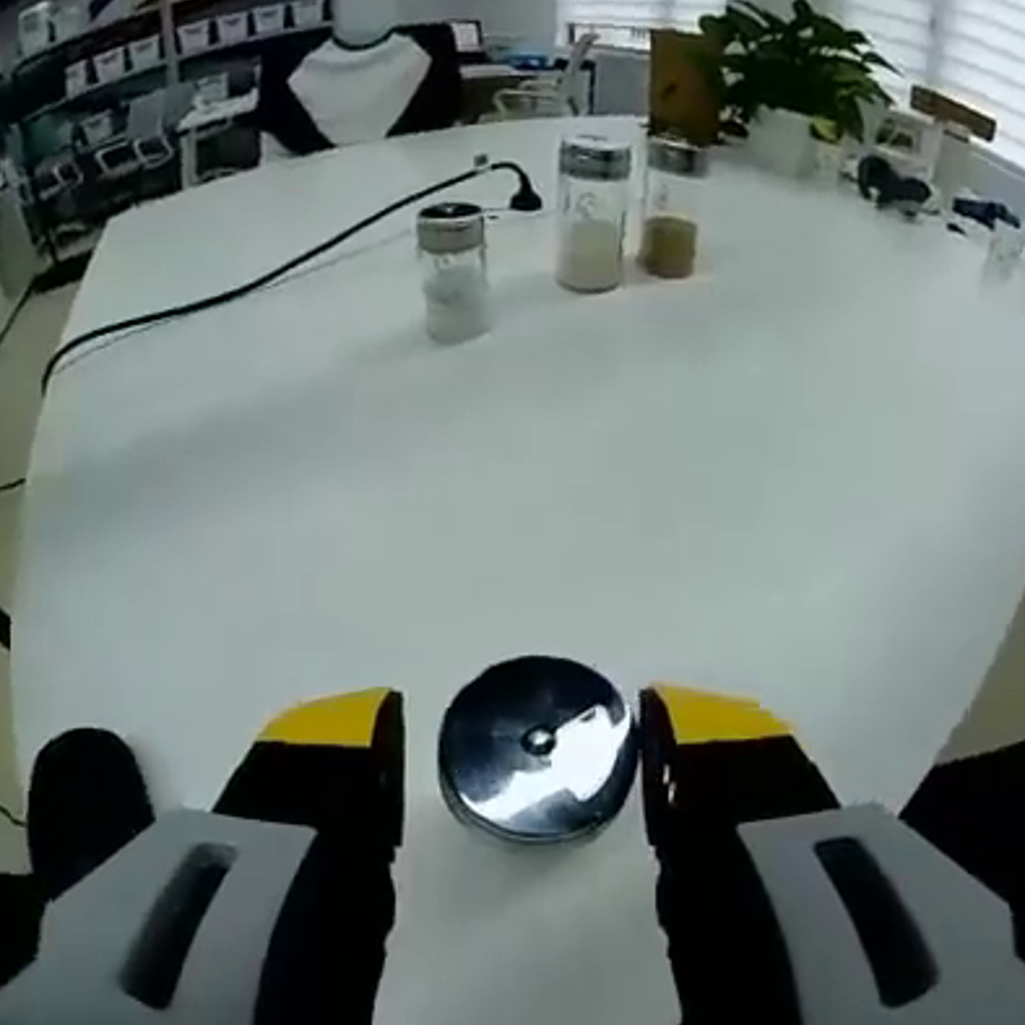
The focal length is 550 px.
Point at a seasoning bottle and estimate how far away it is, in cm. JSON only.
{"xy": [453, 269], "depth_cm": 34.2}
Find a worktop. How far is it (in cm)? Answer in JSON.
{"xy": [719, 485], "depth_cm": 28.1}
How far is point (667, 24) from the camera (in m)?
2.64
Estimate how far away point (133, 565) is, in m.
0.23
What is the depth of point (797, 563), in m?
0.24
